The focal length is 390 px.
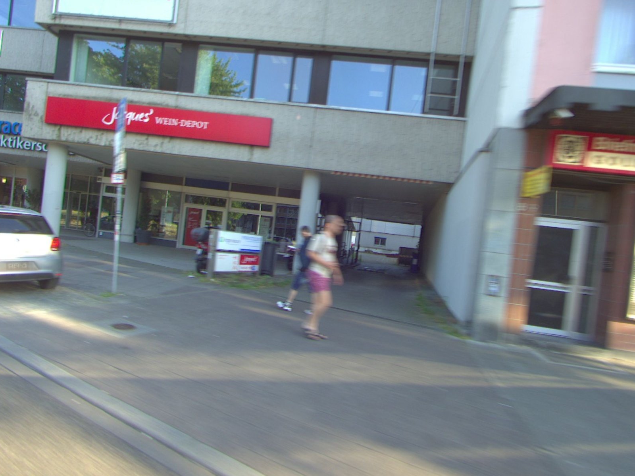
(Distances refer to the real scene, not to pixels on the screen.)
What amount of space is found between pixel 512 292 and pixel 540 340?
0.91m

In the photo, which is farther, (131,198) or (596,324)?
(131,198)

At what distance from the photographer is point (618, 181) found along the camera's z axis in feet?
21.2

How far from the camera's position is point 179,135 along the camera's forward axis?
1325 centimetres

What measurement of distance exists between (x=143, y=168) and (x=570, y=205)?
16.6 m

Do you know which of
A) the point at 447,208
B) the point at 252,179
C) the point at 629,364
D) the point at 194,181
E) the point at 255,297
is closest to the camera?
the point at 629,364

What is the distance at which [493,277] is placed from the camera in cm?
669

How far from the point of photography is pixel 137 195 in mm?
19504

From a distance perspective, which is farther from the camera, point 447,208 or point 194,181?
point 194,181

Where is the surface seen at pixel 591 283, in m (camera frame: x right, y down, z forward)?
(5.11, 0.82, 7.17)

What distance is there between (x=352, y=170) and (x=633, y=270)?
8.02 metres

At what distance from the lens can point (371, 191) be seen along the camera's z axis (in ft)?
53.1

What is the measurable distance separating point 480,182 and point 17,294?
8.54 m

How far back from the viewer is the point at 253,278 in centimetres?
1112

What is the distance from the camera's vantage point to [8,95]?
23.0 meters

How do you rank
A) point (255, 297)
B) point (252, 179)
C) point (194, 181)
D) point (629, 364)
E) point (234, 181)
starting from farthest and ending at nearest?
point (194, 181), point (234, 181), point (252, 179), point (255, 297), point (629, 364)

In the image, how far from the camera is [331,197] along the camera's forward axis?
2021 centimetres

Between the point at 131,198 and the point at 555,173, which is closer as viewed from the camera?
the point at 555,173

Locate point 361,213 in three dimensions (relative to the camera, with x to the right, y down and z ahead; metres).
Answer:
(3.07, -1.66, 27.30)

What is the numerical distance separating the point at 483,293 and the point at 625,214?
8.67 ft

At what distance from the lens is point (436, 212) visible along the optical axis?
17.3 metres

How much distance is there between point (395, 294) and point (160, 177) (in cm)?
1374

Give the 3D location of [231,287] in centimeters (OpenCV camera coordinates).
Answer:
(-210, 118, 957)
